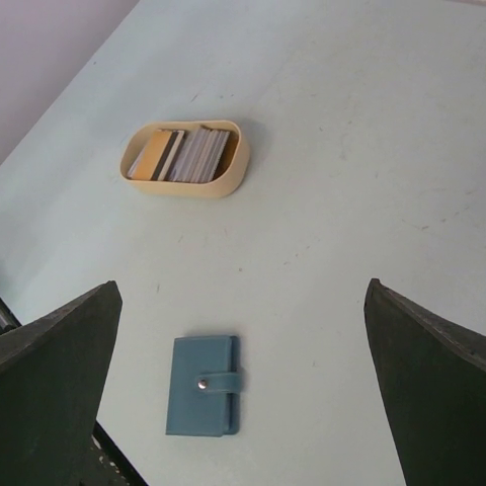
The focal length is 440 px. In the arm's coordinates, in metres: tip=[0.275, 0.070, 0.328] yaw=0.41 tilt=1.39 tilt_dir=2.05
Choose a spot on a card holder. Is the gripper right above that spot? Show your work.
Card holder: at (205, 385)
Going straight down, the gripper lands at: (368, 404)
Error right in the image ≈ -0.165 m
Error up in the image ≈ 0.027 m
Image right, in the arm's axes = (cos(yaw), sin(yaw)) = (cos(0.41), sin(0.41)) = (0.917, 0.399)
Image up, in the arm's axes = (-sin(yaw), cos(yaw)) = (-0.399, 0.917)
Move = error right · image right + error up · image up = -0.165 · (0.917, 0.399) + 0.027 · (-0.399, 0.917) = (-0.162, -0.041) m
Goal = tip + move = (0.275, 0.070) + (-0.162, -0.041) = (0.113, 0.029) m
Length of the move = √((-0.162)² + (-0.041)²) = 0.167 m
Lined up (within 0.02 m)? 0.167 ≥ 0.02, so no
